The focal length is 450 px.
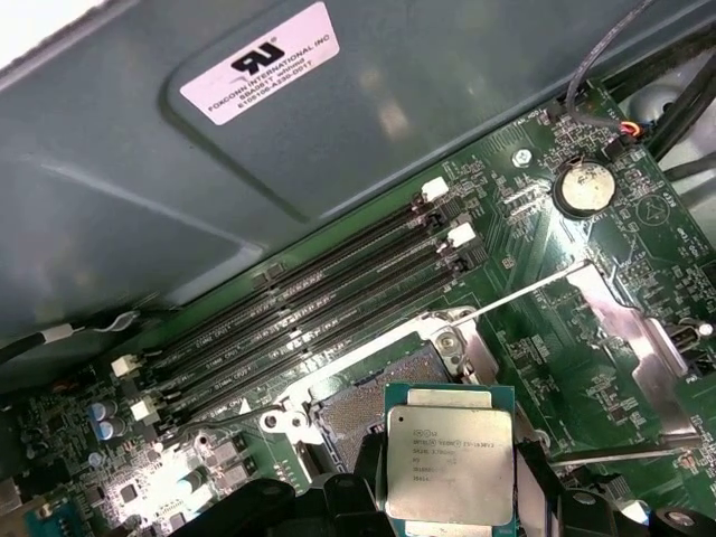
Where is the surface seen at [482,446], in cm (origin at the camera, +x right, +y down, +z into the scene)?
(4.0, 5.4, 14.0)

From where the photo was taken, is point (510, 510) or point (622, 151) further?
point (622, 151)

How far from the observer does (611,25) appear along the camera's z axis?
14.9 centimetres

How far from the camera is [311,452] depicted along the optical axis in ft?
0.60

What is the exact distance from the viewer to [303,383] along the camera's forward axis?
0.19 metres

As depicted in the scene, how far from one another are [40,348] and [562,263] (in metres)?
0.20

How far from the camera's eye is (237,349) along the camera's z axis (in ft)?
0.63

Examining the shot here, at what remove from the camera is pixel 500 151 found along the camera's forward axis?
0.18 metres

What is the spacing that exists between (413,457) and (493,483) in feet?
0.09

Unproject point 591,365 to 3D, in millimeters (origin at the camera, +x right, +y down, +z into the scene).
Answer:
(92, 35, 173)

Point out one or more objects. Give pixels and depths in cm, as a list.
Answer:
- cpu [450,465]: 14.1 cm
- grey panel [252,151]: 11.0 cm

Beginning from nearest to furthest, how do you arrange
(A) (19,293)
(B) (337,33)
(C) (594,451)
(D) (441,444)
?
1. (B) (337,33)
2. (A) (19,293)
3. (D) (441,444)
4. (C) (594,451)

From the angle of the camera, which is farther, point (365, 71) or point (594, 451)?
point (594, 451)

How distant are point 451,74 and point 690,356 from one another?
0.14 meters

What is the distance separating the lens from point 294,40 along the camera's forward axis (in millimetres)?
81

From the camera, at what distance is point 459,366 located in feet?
0.57

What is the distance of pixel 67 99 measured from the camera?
68 mm

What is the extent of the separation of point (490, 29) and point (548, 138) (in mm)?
84
